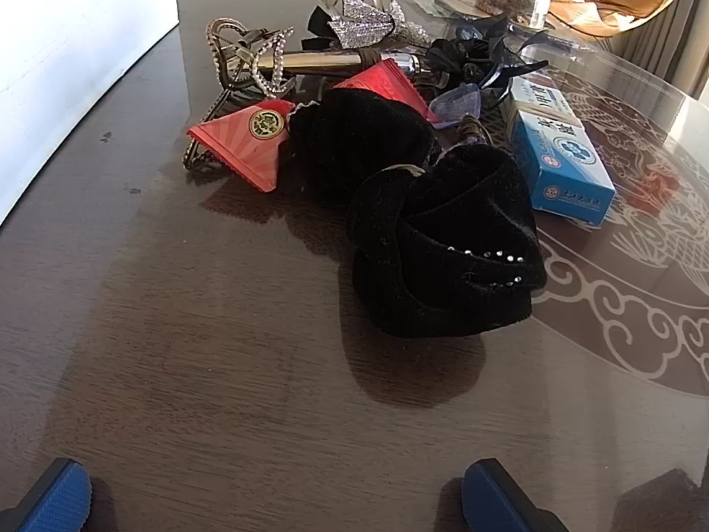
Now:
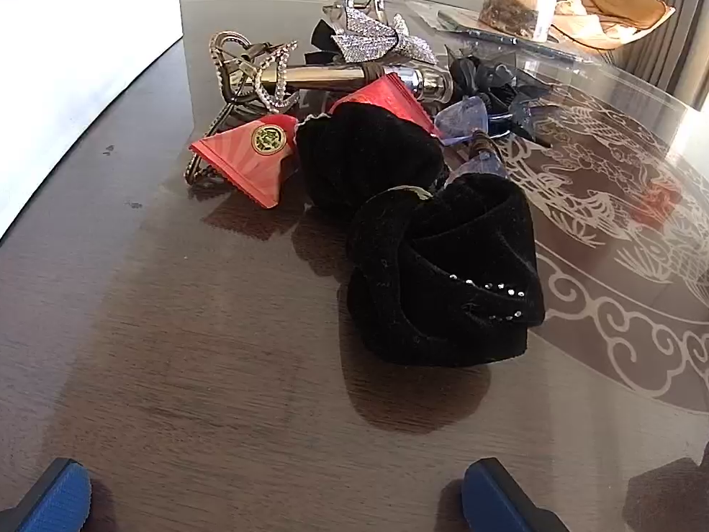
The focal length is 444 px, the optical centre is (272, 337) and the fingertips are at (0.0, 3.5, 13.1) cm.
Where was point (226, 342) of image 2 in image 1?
[226, 323]
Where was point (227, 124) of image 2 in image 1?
[225, 109]
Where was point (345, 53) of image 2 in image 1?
[342, 39]
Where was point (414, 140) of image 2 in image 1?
[402, 119]
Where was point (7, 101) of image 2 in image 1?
[6, 88]
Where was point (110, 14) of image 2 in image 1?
[107, 1]
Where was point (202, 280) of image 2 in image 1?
[201, 263]
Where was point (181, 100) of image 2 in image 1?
[177, 87]
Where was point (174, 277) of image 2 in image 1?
[173, 260]
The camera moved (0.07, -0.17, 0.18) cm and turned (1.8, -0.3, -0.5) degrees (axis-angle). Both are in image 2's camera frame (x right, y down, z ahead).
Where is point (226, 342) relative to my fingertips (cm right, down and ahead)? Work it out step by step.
Same point in image 1: (226, 323)
Lens distortion: small
Without the rotation = (226, 323) rotated by (-1.8, 0.3, 0.5) degrees = (228, 337)
Parallax in y = 337 - 342 = -5 px, too small to triangulate
Estimated depth ~ 14.3 cm
Right of the camera = (x - centre x) * depth / focal length = (226 - 272) * 14.3 / 444 = -1.5 cm
Down from the camera = (y - centre y) * depth / focal length = (342 - 337) * 14.3 / 444 = 0.2 cm
From the fingertips = (right, down, depth) - fingertips = (-1.5, 0.2, 14.3) - (0.0, 3.5, 13.1) = (-1.5, -3.3, 1.2) cm
Between the fingers? no
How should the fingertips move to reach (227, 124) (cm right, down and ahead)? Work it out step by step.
Same point in image 1: (225, 109)
Lens distortion: too large to triangulate
Estimated depth ~ 20.3 cm
Right of the camera ~ -2.2 cm
Down from the camera ~ -10.7 cm
From the fingertips = (right, down, depth) - fingertips = (-2.2, -10.7, 20.3) - (0.0, 3.5, 13.1) = (-2.2, -14.2, 7.2) cm
Between the fingers? no
